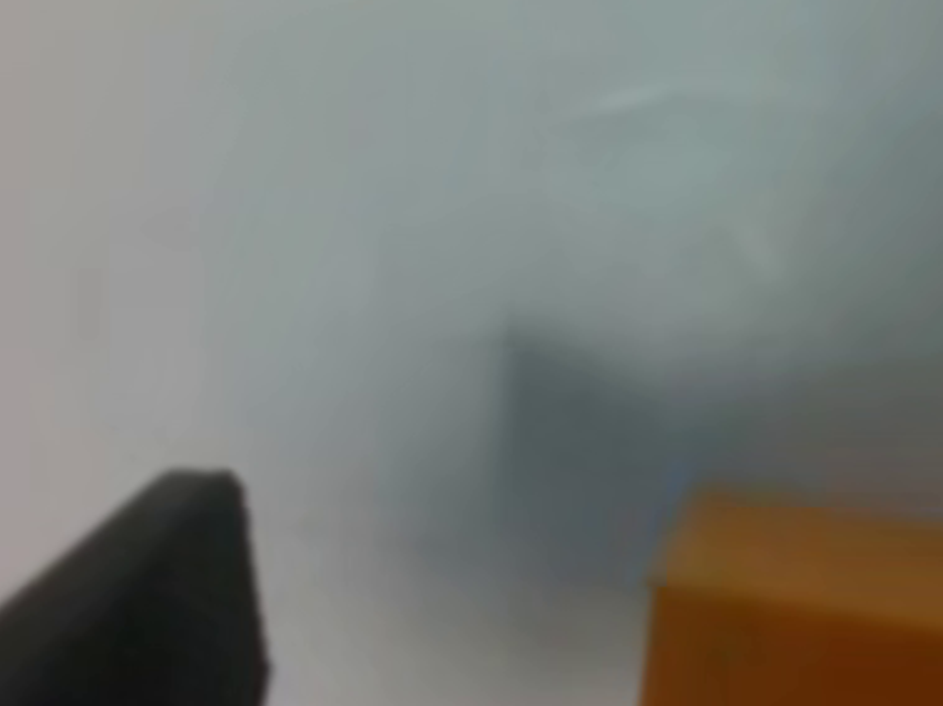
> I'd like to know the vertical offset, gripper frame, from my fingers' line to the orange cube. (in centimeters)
Down: 1.6 cm
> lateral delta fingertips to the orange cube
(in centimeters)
Right: 1.0 cm
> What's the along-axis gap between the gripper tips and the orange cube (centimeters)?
0.8 cm
